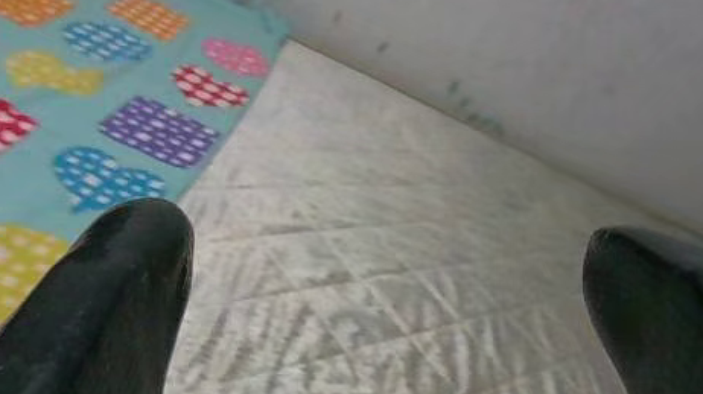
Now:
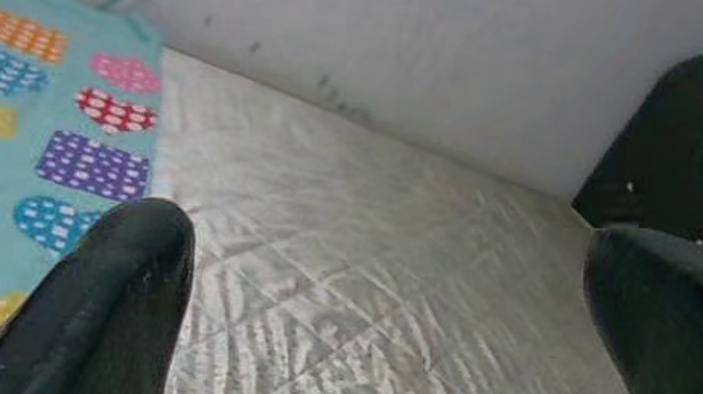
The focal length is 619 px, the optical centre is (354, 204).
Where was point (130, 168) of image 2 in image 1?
[198, 138]
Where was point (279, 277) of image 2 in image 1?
[311, 264]
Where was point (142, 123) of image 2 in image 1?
[231, 102]
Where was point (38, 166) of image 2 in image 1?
[103, 122]
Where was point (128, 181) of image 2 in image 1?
[189, 149]
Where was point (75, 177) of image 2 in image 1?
[135, 137]
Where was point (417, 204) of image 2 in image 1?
[528, 225]
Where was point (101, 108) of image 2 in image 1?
[195, 83]
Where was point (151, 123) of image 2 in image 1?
[241, 103]
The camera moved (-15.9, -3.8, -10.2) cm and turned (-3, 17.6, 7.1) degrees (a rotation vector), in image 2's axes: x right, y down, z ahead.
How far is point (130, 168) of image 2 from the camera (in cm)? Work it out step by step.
Match in image 1: (198, 138)
Lens distortion: small
Without the rotation = (198, 138) rotated by (3, -17.6, -7.1) degrees = (-41, 129)
Parallax in x = -41 - 130 = -171 px
Pixels from centre = -41 - 354 = -395 px
Depth = (focal length * move right - pixels from centre * move ahead) / parallax = (619 * (-15.9) - (-395) * (-10.2)) / (-171) = (-9842.1 - 4029) / (-171) = -13871.1 / (-171) = 81.1 cm
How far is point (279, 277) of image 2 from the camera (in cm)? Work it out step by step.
Match in image 1: (311, 264)
Lens distortion: small
Without the rotation = (311, 264) rotated by (3, -17.6, -7.1) degrees = (117, 252)
Parallax in x = 117 - 279 = -162 px
Pixels from centre = 117 - 354 = -237 px
Depth = (focal length * move right - pixels from centre * move ahead) / parallax = (619 * (-15.9) - (-237) * (-10.2)) / (-162) = (-9842.1 - 2417.4) / (-162) = -12259.5 / (-162) = 75.7 cm
